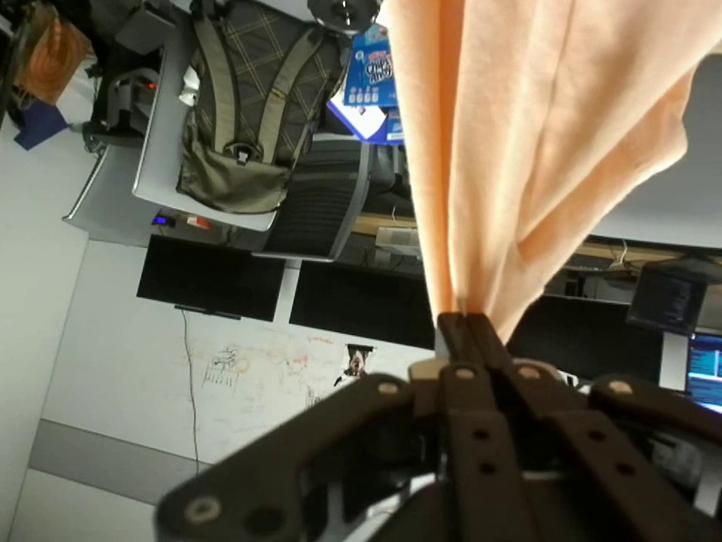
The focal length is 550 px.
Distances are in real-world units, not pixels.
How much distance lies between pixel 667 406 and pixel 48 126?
3.470 metres

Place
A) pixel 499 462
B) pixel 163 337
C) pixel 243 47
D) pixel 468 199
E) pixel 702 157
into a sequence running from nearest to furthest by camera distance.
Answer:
pixel 499 462
pixel 468 199
pixel 702 157
pixel 243 47
pixel 163 337

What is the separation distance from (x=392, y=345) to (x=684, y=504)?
9.552ft

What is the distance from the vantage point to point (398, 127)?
1073 mm

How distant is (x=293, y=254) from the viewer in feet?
7.334

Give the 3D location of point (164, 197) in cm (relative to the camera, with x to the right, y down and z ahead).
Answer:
(-56.7, -21.2, 159.8)

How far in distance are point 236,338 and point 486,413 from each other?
3.227m

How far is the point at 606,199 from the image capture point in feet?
0.567

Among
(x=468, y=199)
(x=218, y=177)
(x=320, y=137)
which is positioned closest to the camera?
(x=468, y=199)

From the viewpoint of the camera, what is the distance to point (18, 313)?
3.211 m

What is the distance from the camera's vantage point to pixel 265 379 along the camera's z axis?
3130 mm

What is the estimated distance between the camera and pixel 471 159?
0.158 metres

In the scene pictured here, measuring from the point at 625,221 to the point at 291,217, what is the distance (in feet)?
4.996

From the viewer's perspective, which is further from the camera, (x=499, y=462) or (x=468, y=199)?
(x=468, y=199)

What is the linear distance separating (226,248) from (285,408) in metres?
0.951

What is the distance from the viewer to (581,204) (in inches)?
6.77

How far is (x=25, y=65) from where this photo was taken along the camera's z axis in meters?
2.425

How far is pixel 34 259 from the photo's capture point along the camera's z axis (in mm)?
3263

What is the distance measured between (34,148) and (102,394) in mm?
1493

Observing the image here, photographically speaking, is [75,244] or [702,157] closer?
[702,157]

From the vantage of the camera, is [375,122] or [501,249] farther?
[375,122]

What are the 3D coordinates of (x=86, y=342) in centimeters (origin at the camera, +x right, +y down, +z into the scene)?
(-172.6, 45.3, 348.5)

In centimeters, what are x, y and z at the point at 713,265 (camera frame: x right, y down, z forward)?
(140.1, -2.2, 218.3)
